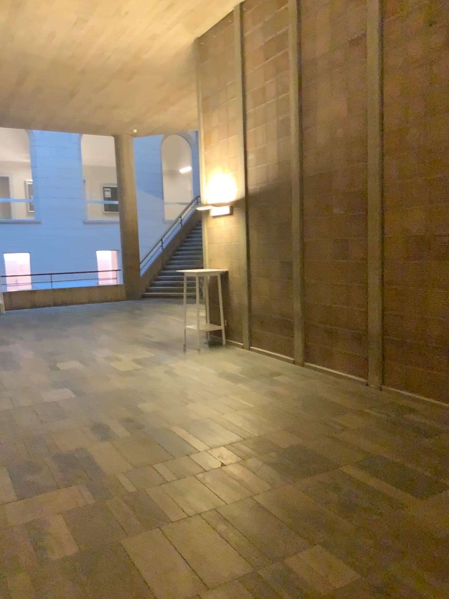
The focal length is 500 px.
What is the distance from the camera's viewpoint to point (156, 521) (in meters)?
2.78

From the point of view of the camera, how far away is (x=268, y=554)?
2461mm

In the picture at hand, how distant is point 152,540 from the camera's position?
2.60 metres

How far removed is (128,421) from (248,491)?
1.60 metres

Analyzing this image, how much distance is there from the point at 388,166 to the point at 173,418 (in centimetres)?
315

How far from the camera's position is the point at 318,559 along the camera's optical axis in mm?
2412

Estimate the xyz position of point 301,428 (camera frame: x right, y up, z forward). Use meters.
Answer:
(0.65, -1.12, 4.11)

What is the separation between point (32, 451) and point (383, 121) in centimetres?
431

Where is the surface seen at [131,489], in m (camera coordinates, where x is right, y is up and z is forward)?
(-0.59, -1.24, 3.16)

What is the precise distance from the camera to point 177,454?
12.1ft

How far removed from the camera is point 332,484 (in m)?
3.15

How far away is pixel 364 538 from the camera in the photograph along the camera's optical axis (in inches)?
101

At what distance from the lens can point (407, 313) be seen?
4.74 m

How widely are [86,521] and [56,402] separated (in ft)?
7.43

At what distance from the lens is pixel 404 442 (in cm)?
377

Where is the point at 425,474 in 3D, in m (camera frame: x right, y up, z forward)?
(1.32, -1.19, 3.25)
